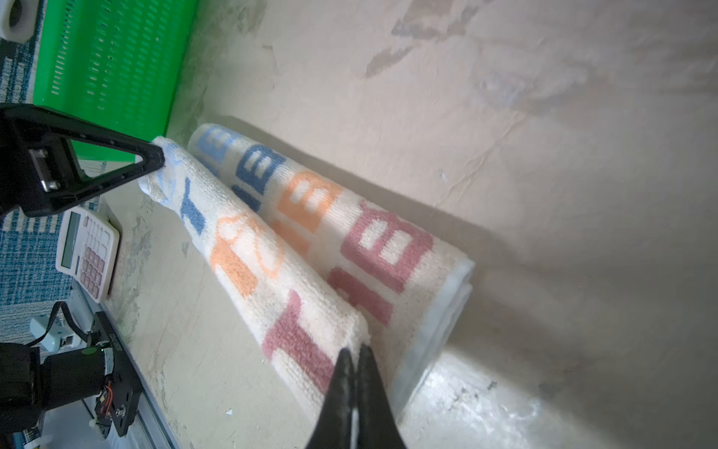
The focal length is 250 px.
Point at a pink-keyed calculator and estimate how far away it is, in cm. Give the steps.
Location: (87, 253)
Endpoints: (79, 285), (94, 212)
Span in pixels = √((94 − 79)² + (285 − 212)²) = 75 px
Physical span ≈ 12.2 cm
Distance from the camera = focal length × physical span ÷ span in pixels = 250 × 12.2 ÷ 75 = 40.7 cm
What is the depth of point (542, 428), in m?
0.109
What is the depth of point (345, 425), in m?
0.061
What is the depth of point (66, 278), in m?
0.542
